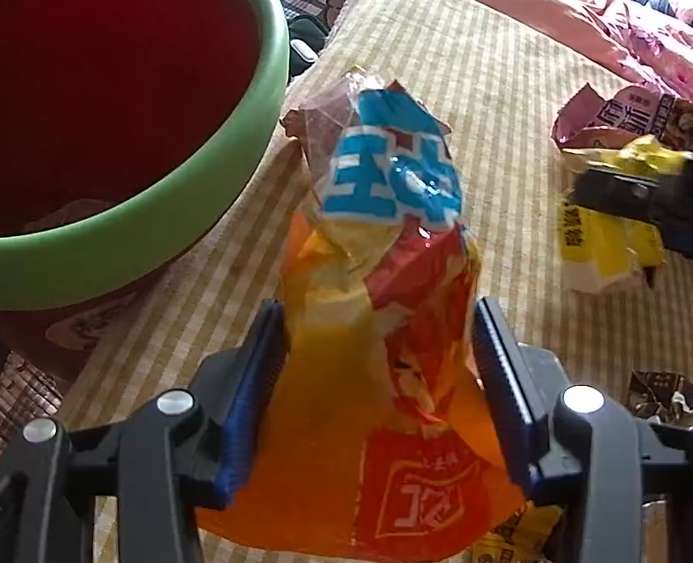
Find the red bin. Give the pixel, then the depth in meters.
[59, 106], 0.25m
